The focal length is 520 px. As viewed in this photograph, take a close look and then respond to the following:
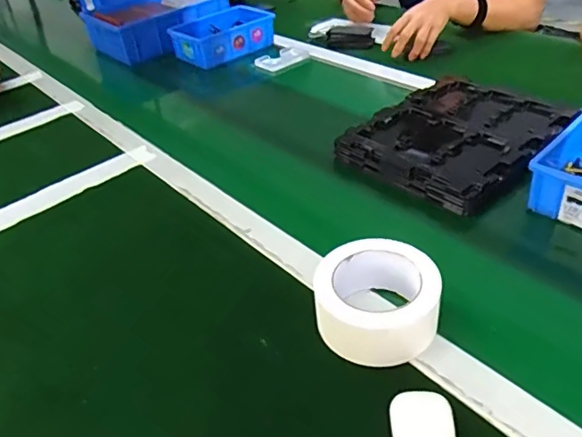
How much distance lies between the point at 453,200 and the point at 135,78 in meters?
0.884

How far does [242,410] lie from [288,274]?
0.148m

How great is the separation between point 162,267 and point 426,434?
336mm

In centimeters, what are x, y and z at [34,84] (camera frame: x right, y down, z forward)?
(-53.0, -27.7, 107.7)

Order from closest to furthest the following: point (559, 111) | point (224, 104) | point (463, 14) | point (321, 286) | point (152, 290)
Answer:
1. point (321, 286)
2. point (152, 290)
3. point (559, 111)
4. point (463, 14)
5. point (224, 104)

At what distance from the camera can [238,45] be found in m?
1.118

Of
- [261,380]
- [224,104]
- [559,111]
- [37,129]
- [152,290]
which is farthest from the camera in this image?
[224,104]

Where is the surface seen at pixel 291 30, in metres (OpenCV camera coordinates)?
(0.003, -0.558, 1.551)

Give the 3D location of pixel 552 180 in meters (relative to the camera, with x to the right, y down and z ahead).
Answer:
(0.287, -0.042, 0.574)

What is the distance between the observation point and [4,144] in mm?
888

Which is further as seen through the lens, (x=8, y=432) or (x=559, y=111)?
(x=559, y=111)

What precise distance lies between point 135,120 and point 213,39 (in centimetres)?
35.1

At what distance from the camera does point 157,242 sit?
0.605 m

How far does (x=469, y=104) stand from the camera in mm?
793

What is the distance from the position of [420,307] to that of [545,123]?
0.430 meters

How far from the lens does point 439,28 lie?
99.9 cm

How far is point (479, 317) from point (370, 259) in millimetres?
369

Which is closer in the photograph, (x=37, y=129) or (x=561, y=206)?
(x=561, y=206)

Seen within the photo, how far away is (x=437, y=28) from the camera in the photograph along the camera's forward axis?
0.997 metres

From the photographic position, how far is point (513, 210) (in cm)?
64.2

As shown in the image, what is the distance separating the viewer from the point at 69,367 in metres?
0.523

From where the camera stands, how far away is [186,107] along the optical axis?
121.8 centimetres

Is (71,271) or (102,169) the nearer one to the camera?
(71,271)
